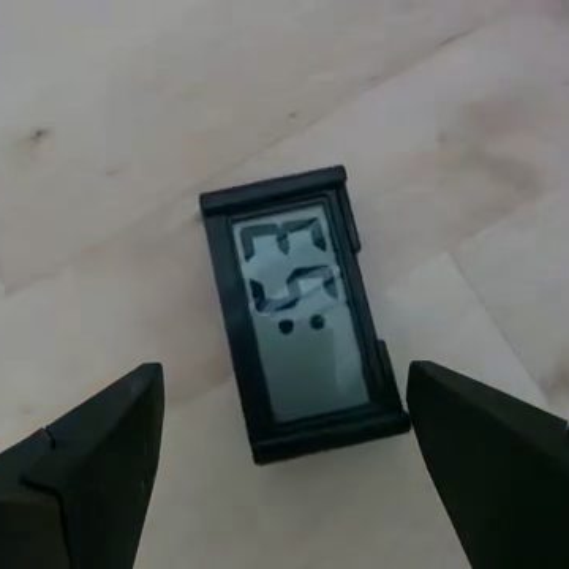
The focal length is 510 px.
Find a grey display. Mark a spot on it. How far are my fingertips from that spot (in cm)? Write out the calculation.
Where the fingertips would meet: pixel (284, 379), depth ≈ 11.0 cm
Grey display: pixel (290, 267), depth ≈ 11.9 cm
Forward = object depth − fingertip depth = 11.9 − 11.0 = 0.9 cm
Right of the fingertips ≈ 0.2 cm
Down from the fingertips ≈ -2.4 cm
Straight-line distance = √(forward² + right² + down²) = √(0.9² + 0.2² + (-2.4)²) = 2.6 cm
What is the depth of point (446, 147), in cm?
13.6
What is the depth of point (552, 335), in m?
0.127
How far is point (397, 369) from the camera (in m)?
0.127
